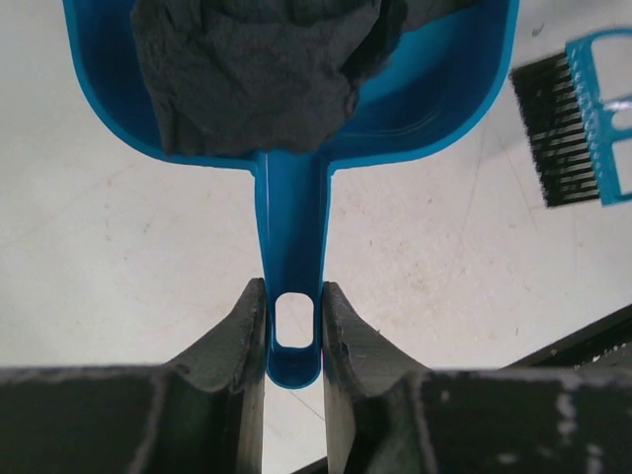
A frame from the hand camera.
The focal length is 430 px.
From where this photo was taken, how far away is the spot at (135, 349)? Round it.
About 14 in.
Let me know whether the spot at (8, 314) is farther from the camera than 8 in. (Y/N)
Y.
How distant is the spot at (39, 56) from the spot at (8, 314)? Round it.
About 9 in.
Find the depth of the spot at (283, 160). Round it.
About 5 in.
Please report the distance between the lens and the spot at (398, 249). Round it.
About 14 in.
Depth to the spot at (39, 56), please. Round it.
About 13 in.
